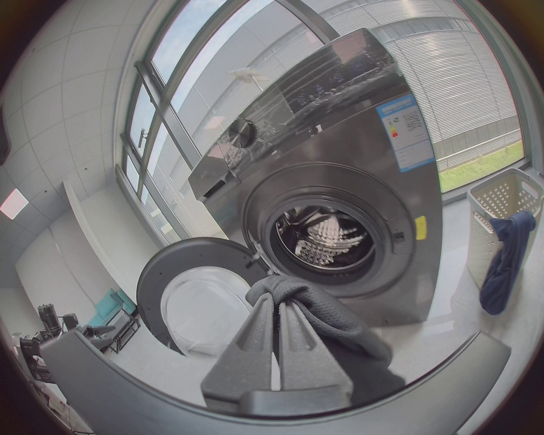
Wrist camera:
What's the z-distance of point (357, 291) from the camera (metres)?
0.371 m
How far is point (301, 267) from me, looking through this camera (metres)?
0.497 m
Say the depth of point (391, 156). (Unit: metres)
0.180 m
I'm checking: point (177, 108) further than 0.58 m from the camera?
Yes
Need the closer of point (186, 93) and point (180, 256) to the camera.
Point (180, 256)
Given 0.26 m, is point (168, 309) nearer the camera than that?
No
